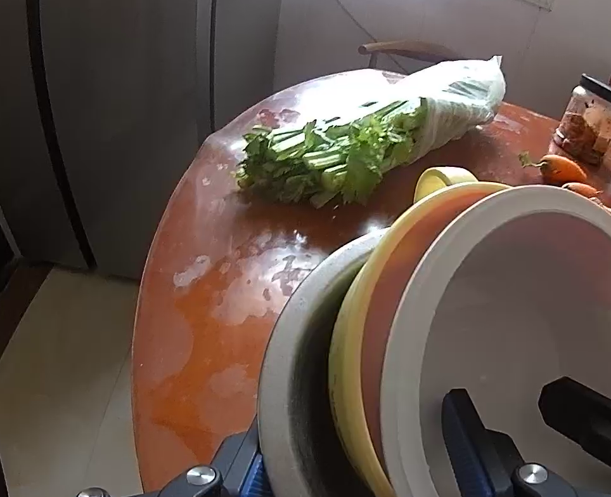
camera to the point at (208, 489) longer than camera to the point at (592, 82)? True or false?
False.
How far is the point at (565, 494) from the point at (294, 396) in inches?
2.7
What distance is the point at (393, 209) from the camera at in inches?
13.3
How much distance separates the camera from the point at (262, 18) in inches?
40.7
